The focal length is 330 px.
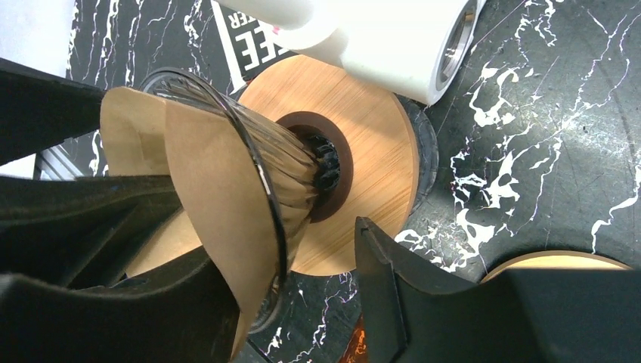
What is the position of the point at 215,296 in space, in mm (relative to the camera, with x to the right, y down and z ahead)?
(-28, 29, 86)

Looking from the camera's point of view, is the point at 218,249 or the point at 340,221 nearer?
the point at 218,249

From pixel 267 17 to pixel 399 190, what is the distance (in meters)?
0.10

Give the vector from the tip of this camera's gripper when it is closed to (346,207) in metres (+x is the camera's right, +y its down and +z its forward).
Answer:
(0.021, -0.006, 0.019)

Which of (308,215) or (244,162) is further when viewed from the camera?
(308,215)

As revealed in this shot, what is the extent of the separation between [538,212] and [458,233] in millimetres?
53

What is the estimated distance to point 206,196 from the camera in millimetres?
92

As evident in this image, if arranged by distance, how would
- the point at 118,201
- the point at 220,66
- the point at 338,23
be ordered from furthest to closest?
the point at 220,66, the point at 118,201, the point at 338,23

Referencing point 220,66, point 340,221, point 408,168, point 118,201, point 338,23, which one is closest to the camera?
point 338,23

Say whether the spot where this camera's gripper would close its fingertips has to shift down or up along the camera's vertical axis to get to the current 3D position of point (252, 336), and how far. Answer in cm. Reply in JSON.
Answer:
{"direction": "down", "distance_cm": 15.2}

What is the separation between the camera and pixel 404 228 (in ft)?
0.86

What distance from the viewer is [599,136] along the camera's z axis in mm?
196

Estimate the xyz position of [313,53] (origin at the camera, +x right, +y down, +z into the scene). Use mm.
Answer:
(-2, -40, 100)

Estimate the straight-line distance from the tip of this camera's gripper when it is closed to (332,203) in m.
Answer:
0.03

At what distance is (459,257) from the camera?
0.804 feet

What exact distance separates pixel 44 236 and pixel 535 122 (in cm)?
25.9

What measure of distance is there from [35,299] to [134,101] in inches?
3.51

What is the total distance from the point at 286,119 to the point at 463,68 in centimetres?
13.7

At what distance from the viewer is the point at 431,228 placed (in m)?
0.25

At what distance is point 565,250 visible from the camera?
0.654ft

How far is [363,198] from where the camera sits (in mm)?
163

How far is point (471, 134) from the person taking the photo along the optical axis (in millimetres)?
232

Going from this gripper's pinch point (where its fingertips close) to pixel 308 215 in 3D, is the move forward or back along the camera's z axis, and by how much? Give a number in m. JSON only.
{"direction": "forward", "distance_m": 0.023}

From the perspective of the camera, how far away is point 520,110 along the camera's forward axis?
0.21 m

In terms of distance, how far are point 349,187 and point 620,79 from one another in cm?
17.3

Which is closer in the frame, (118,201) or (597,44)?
(118,201)

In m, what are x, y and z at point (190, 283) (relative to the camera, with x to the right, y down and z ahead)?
(-0.030, 0.022, 0.074)
